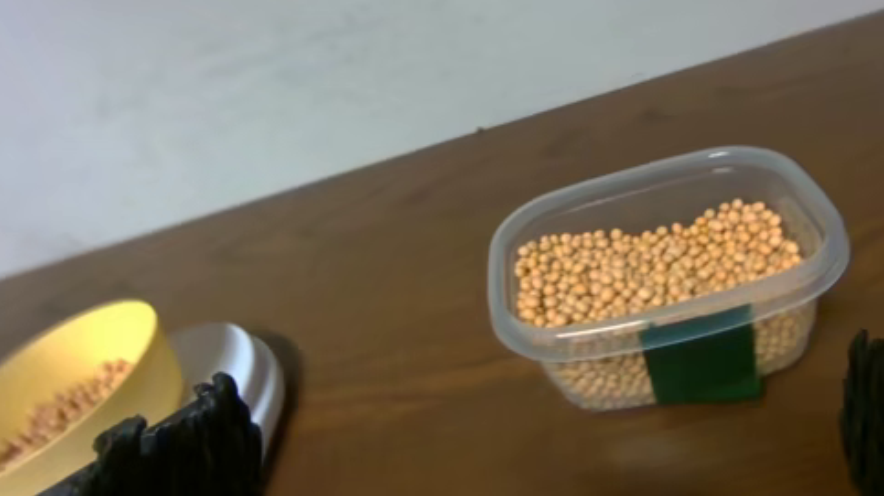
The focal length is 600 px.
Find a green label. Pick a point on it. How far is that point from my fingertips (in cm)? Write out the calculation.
Where the fingertips would meet: at (525, 426), depth ≈ 9.5 cm
Green label: at (701, 368), depth ≈ 25.6 cm
Ahead = object depth − fingertip depth = 25.6 − 9.5 = 16.1 cm
Right of the fingertips ≈ 7.6 cm
Down from the fingertips ≈ 3.5 cm
Straight-line distance = √(ahead² + right² + down²) = √(16.1² + 7.6² + 3.5²) = 18.1 cm
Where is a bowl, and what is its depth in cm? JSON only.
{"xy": [112, 332], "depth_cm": 36.1}
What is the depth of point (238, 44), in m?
0.565
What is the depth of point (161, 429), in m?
0.079
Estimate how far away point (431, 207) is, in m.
0.523
